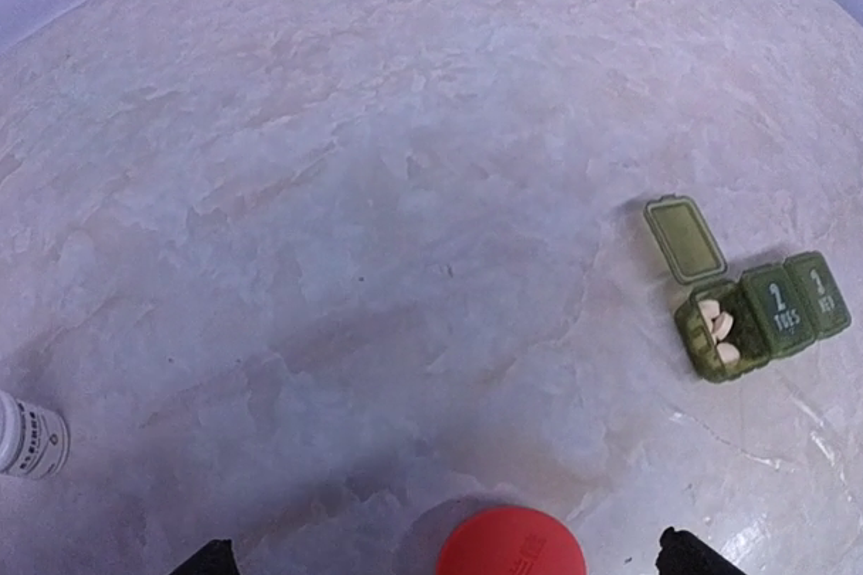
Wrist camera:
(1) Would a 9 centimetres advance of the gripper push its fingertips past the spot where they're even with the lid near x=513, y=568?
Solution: yes
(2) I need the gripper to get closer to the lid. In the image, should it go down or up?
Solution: down
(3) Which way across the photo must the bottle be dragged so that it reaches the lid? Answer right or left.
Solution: right
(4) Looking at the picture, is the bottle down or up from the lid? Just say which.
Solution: up
